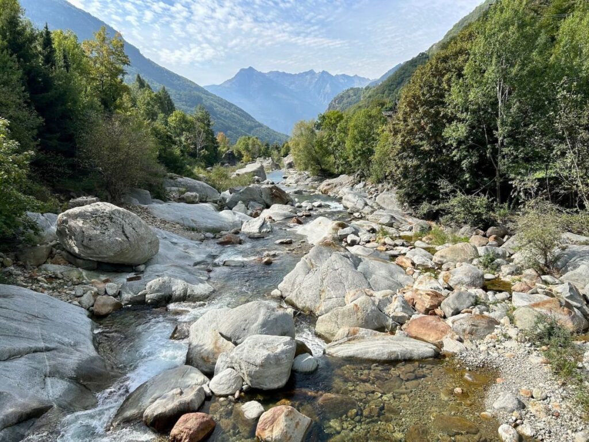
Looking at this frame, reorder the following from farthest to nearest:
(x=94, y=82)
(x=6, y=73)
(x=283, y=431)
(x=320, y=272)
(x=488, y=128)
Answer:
1. (x=94, y=82)
2. (x=488, y=128)
3. (x=6, y=73)
4. (x=320, y=272)
5. (x=283, y=431)

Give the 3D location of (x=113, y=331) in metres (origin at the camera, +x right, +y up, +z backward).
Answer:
(-5.86, -3.57, -10.20)

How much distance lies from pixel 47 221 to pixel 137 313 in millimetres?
7088

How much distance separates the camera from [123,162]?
22.4 meters

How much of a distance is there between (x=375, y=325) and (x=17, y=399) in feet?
29.3

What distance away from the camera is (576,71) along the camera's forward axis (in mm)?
17922

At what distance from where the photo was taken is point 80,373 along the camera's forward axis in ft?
24.9

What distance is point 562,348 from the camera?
7.80 meters

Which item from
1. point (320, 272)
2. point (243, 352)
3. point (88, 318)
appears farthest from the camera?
point (320, 272)

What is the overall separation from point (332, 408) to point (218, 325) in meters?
3.96

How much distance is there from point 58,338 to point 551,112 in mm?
22974

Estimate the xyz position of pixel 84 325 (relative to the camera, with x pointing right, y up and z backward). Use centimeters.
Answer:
(-636, -316, -957)

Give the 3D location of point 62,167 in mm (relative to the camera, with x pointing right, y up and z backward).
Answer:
(-15618, 3589, -21328)

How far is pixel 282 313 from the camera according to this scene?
942cm

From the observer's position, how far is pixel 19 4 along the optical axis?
23.1m

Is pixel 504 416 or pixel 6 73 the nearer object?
pixel 504 416

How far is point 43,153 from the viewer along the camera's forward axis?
781 inches

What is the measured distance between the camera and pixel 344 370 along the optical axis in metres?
8.30

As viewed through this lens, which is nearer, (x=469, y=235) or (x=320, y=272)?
(x=320, y=272)

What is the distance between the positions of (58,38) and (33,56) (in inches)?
707

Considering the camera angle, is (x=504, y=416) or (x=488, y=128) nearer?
(x=504, y=416)

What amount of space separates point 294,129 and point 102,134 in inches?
1659

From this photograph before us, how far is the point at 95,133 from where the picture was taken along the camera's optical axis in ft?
71.7
